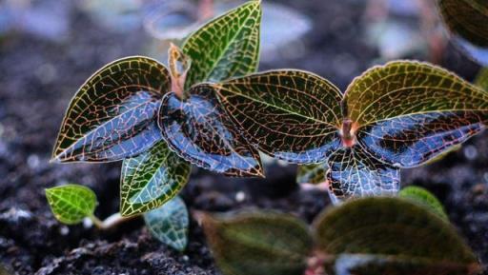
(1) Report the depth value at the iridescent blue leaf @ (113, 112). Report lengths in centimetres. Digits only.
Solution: 28.4
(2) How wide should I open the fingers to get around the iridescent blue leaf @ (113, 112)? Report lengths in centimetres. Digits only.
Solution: 2.7
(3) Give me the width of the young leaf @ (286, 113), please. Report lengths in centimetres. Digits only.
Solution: 2.6
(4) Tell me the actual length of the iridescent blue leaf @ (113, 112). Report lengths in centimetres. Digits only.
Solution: 4.3
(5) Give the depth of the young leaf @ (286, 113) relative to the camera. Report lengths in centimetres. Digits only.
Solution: 27.7
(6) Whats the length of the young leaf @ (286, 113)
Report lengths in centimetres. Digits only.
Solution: 4.0
